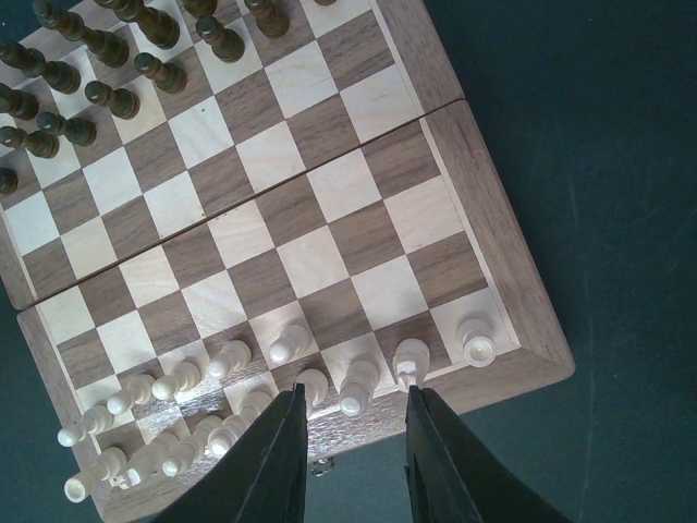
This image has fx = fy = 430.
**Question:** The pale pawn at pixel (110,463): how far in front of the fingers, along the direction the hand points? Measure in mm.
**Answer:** 95

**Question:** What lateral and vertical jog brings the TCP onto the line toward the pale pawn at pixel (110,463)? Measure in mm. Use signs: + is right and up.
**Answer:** -140, -139

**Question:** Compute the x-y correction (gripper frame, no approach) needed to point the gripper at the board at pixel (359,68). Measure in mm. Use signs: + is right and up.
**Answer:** 2, 67

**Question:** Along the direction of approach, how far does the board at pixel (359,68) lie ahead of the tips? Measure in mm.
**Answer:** 160

